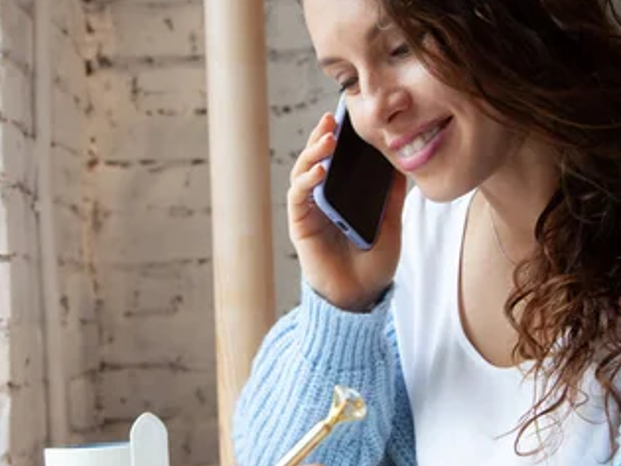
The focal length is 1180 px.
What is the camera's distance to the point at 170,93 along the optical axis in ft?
5.96

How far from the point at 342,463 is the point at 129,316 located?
2.65 feet

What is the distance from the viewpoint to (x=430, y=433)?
103 cm

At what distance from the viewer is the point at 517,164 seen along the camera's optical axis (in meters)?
1.02

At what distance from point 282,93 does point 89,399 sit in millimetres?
547

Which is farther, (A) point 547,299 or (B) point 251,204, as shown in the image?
(B) point 251,204

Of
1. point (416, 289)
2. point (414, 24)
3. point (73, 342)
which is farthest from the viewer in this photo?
point (73, 342)

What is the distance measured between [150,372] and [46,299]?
0.93ft

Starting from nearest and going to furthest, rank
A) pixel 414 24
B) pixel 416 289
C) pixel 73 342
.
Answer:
pixel 414 24, pixel 416 289, pixel 73 342

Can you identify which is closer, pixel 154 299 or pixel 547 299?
pixel 547 299

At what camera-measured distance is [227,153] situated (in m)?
1.30

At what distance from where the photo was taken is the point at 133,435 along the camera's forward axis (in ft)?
2.67

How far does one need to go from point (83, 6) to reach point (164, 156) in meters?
0.26

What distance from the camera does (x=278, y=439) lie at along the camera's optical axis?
3.49ft

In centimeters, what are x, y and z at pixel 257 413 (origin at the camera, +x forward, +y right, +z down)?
(110, -5, 17)

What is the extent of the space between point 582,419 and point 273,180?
0.95 m

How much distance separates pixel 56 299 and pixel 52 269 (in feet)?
0.13

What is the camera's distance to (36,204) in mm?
1565

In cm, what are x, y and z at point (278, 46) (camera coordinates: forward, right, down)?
(180, -5, -28)

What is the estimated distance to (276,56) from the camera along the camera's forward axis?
180cm

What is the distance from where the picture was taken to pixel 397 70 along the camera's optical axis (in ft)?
3.08

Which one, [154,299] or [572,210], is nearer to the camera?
[572,210]

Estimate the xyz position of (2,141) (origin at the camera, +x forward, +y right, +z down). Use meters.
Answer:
(1.44, -0.38, -0.11)
